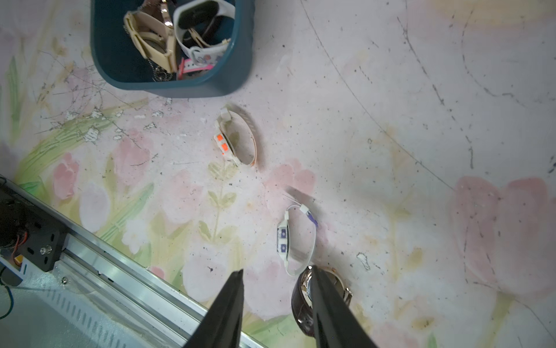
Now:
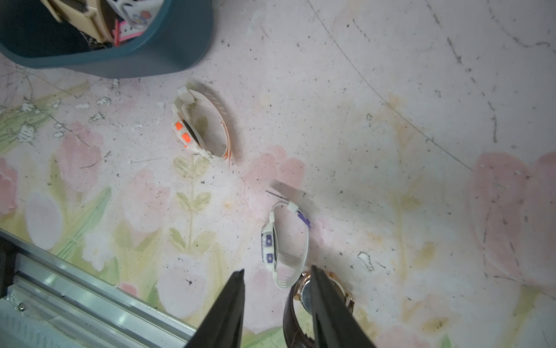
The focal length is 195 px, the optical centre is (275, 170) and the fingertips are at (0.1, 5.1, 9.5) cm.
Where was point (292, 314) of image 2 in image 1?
[301, 297]
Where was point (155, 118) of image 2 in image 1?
[197, 130]
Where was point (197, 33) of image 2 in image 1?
[240, 71]
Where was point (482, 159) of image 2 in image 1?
[462, 181]
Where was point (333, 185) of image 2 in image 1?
[338, 194]
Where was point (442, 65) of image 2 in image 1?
[428, 105]
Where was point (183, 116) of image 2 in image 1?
[222, 130]
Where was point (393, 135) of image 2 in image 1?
[389, 157]
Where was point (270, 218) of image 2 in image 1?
[285, 216]
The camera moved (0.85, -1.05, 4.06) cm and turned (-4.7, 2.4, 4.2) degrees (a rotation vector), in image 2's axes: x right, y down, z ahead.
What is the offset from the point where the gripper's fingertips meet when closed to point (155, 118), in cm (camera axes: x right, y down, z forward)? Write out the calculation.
In image 1: (197, 130)
Lens distortion: small
Without the rotation = (197, 130) rotated by (4.7, -2.4, -4.2) degrees = (182, 119)
Parallax in x = 182 − 155 = 27 px
Pixels from centre = 182 − 275 = -93 px
Depth = (focal length × move right − pixels from centre × move ahead) ÷ parallax = (195 × 0.85 − (-93) × 4.06) ÷ 27 = (165.75 − (-377.58)) ÷ 27 = 543.33 ÷ 27 = 20.1 cm
Right of the camera ≈ -12.3 cm
Down from the camera ≈ -5.0 cm
Offset = (right, down, depth) − fingertips = (-12.3, -5.0, 20.1) − (0.1, 5.1, 9.5) = (-12.4, -10.1, 10.6) cm
Would the fingertips close on that exact spot? no
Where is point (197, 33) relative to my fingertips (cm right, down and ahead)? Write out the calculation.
In image 1: (240, 71)
Lens distortion: small, but non-square pixels can throw off triangulation
Depth ≈ 14.6 cm
Right of the camera ≈ -5.9 cm
Down from the camera ≈ -9.6 cm
Offset = (right, down, depth) − fingertips = (-5.9, -9.6, 14.6) − (0.1, 5.1, 9.5) = (-6.0, -14.7, 5.1) cm
Would the fingertips close on that exact spot? no
